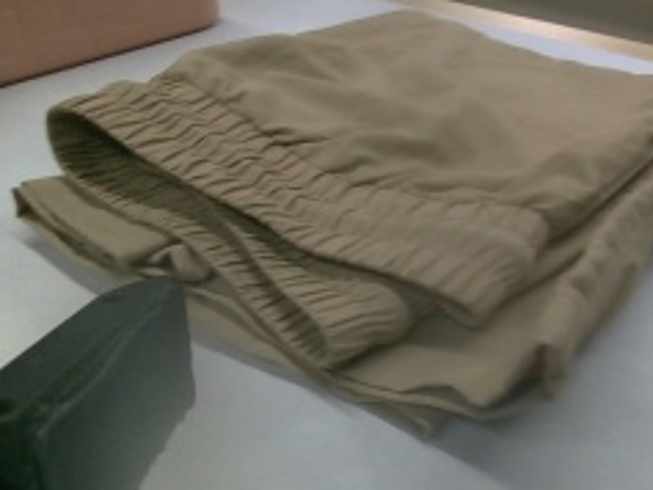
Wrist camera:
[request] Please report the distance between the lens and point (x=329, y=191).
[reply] 8.9 inches
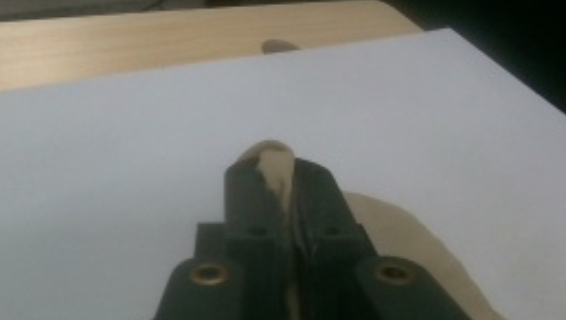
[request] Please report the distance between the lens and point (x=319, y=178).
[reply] 4.3 inches
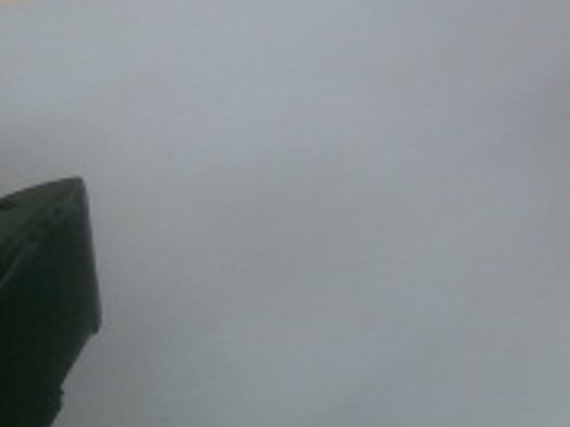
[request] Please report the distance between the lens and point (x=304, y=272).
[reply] 9.9 inches
